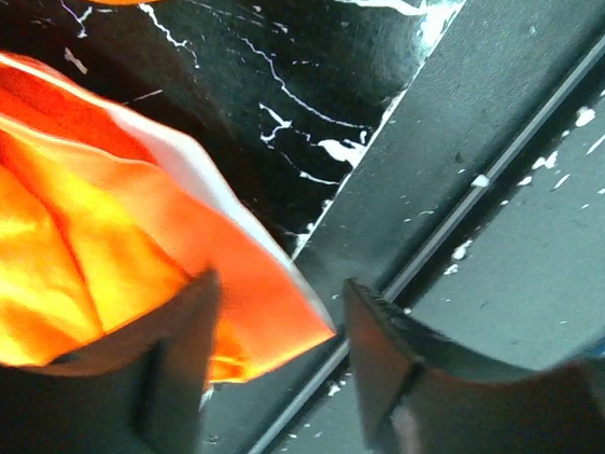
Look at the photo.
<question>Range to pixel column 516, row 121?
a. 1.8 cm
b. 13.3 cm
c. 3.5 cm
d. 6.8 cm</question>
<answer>b</answer>
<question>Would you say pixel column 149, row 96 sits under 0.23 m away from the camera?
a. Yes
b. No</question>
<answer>a</answer>
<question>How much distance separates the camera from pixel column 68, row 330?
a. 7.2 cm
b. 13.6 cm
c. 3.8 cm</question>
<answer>b</answer>
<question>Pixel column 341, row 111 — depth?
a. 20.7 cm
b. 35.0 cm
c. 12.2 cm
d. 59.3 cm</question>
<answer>c</answer>
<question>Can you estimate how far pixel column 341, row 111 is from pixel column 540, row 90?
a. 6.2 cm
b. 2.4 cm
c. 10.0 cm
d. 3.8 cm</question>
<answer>a</answer>
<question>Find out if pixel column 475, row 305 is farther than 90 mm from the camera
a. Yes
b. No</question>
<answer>a</answer>
